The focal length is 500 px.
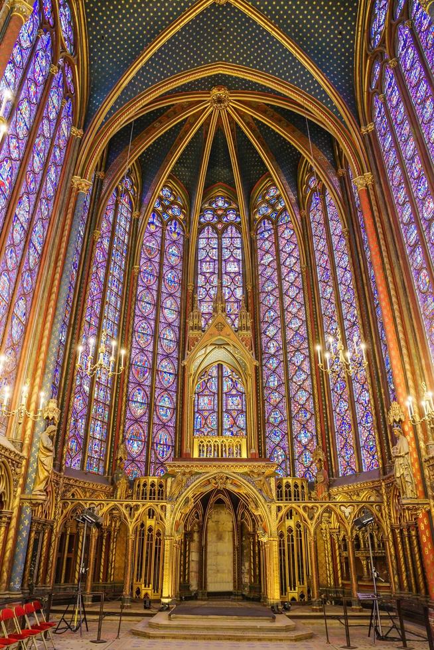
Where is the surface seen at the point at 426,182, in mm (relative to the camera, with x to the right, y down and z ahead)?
(5491, -3750, 13031)

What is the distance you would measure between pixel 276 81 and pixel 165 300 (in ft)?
34.9

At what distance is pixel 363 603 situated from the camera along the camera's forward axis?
1489cm

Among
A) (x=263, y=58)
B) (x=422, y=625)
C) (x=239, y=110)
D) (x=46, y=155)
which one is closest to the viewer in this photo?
(x=422, y=625)

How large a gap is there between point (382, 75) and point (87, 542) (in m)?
18.3

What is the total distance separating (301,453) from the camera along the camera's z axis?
20.1 meters

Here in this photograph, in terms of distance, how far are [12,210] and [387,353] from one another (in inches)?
467

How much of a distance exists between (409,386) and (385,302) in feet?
8.68

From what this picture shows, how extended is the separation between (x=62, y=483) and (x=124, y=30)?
15.8m

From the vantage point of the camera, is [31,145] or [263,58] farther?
[263,58]

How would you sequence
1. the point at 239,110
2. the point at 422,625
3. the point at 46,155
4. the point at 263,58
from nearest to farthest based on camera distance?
1. the point at 422,625
2. the point at 46,155
3. the point at 263,58
4. the point at 239,110

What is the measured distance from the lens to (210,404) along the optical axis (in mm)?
22062

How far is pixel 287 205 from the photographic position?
2380cm

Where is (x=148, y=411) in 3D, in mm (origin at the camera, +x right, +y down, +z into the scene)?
(-2920, 3682, 21125)

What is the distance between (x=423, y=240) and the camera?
13102mm

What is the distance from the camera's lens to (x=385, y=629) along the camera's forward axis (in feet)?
38.3

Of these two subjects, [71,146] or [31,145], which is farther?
[71,146]

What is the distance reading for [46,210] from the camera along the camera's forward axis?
15203mm

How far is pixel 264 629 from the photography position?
11.2 m

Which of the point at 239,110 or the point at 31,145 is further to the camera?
the point at 239,110

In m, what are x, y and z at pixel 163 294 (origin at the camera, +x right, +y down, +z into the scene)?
(-2.57, -1.45, 23.92)

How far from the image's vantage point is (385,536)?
14477 mm

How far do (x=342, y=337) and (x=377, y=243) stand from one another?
5006mm
